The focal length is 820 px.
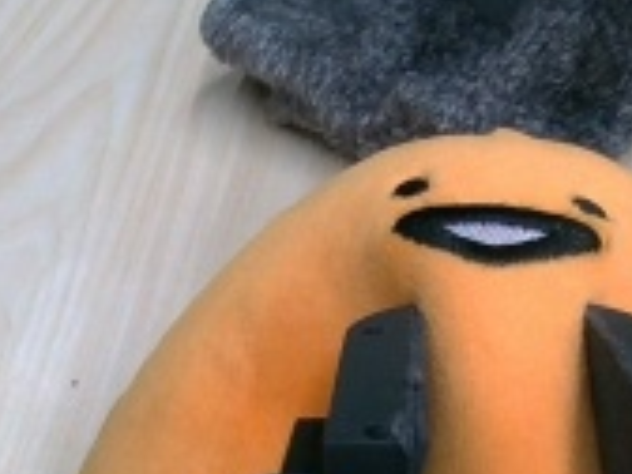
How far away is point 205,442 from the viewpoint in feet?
0.36

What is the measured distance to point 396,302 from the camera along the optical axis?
11.2 centimetres

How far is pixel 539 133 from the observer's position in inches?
9.50

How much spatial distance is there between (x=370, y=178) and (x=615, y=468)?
0.226 feet

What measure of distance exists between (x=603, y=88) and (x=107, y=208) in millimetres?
155

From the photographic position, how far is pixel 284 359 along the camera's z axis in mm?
120

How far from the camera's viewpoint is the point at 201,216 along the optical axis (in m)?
0.25

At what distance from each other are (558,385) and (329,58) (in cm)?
17.0

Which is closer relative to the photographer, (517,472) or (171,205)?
(517,472)

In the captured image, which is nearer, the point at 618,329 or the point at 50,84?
the point at 618,329

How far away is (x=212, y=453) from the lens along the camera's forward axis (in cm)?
10.9

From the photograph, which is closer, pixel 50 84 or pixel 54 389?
pixel 54 389

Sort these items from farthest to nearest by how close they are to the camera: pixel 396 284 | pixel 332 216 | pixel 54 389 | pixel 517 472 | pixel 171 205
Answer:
pixel 171 205
pixel 54 389
pixel 332 216
pixel 396 284
pixel 517 472

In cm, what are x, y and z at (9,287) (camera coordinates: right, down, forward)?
(-8.0, 1.4, 23.0)

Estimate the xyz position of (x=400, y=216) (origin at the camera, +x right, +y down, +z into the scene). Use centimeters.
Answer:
(1.3, -0.3, 12.4)

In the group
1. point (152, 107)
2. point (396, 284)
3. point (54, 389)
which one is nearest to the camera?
point (396, 284)

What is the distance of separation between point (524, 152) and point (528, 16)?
0.12 meters

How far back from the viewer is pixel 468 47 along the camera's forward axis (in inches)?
10.17

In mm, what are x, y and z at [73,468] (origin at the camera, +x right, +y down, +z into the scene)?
(-55, 54, 194)

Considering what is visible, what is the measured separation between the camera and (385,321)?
10.0 cm

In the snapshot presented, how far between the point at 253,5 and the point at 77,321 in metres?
0.11

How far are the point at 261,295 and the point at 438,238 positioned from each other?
3.0cm

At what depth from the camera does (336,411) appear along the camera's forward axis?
0.08 m
